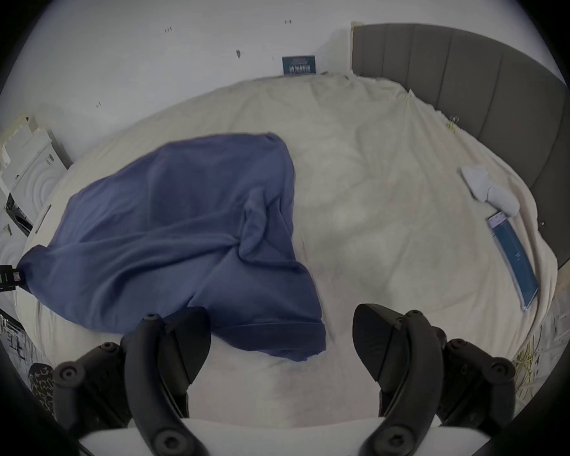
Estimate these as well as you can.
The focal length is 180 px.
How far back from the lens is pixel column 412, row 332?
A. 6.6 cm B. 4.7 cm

A. 6.6 cm

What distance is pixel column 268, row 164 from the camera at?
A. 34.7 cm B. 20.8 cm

B. 20.8 cm

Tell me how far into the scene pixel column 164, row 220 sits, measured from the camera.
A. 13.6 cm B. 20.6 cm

B. 20.6 cm

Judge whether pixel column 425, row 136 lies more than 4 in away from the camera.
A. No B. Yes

B. Yes

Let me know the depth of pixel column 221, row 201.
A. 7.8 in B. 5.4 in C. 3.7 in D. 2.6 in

A. 7.8 in

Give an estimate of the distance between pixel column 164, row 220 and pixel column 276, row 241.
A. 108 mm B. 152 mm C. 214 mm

B. 152 mm

